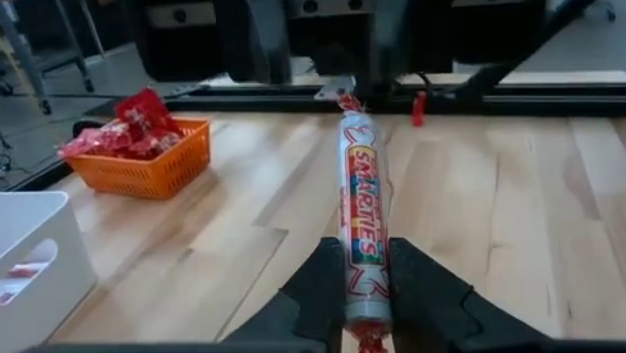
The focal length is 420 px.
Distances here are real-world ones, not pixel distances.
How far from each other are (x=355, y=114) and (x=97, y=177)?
45.2 centimetres

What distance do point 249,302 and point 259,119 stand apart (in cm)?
38.4

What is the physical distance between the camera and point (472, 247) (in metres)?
0.337

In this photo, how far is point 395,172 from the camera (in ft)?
1.508

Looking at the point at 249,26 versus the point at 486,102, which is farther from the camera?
the point at 486,102

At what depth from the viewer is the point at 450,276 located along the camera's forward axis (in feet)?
0.265

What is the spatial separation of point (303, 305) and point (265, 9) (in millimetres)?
110

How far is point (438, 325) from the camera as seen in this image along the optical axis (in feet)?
0.207

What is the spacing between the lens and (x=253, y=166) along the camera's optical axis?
51.7 centimetres

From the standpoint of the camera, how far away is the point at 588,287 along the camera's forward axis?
0.932ft

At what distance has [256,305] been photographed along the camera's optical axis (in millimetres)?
316

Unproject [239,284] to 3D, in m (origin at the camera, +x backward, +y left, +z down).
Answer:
(-0.339, 0.060, 0.088)

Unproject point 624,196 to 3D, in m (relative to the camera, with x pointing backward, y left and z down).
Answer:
(-0.364, -0.282, 0.018)

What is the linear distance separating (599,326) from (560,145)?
0.855 feet

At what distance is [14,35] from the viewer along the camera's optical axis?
12.404ft

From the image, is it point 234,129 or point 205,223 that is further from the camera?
point 234,129

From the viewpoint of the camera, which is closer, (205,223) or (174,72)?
(174,72)
